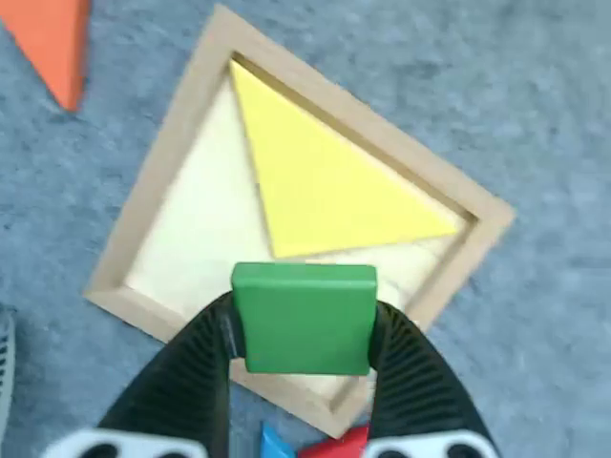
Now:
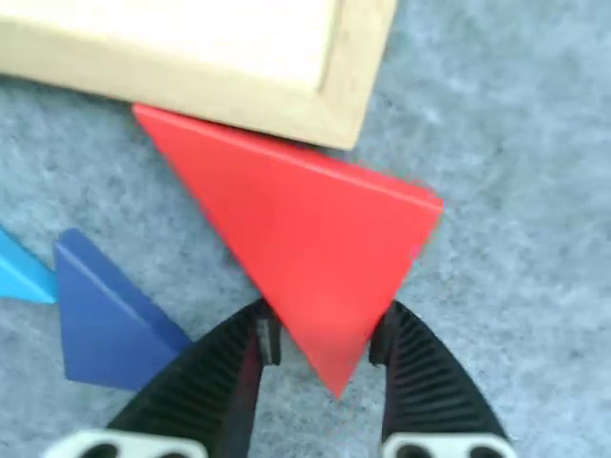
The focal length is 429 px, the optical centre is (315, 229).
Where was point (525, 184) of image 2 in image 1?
[556, 437]
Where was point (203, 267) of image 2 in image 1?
out of view
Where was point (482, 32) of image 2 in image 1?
[537, 379]
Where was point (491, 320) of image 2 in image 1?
out of view
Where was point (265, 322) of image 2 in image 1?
on the gripper
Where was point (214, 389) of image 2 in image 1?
on the gripper
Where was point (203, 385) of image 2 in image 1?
on the gripper
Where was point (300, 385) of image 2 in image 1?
out of view
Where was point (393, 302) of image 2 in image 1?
on the gripper
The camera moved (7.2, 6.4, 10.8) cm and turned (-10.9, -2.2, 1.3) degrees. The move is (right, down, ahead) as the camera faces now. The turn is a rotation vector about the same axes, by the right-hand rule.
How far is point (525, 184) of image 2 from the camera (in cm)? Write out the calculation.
Match in image 1: (556, 437)
Lens distortion: small
With the camera's turn undone = (556, 437) rotated by (10.9, 2.2, -1.3) degrees = (564, 342)
Parallax in y = 342 − 184 = 158 px
Pixels from centre = 342 − 229 = 113 px
Depth = (focal length × move down − pixels from centre × move ahead) / parallax = (429 × 6.4 − 113 × 10.8) / 158 = (2745.6 − 1220.4) / 158 = 1525.2 / 158 = 9.7 cm
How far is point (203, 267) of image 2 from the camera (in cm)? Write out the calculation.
Match in image 1: out of view, so can't triangulate
Depth ≈ 11.4 cm
